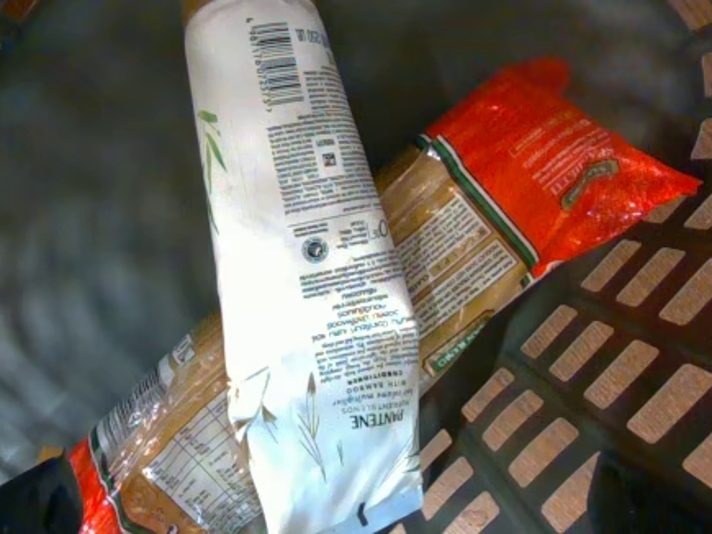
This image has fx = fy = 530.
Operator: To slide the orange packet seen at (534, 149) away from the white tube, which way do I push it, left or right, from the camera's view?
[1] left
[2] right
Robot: 2
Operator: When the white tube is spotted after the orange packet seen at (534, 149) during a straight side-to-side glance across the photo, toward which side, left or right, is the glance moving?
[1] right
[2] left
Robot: 2
